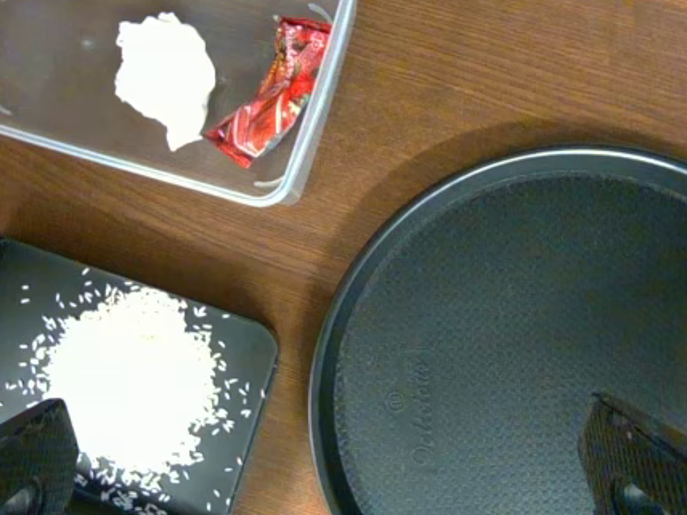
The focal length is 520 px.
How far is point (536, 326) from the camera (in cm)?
37.0
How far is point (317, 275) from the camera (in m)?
0.393
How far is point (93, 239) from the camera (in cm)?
41.7
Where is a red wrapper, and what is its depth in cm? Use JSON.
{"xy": [254, 127], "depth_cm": 37.5}
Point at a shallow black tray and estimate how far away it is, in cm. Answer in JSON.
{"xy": [525, 289], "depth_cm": 37.2}
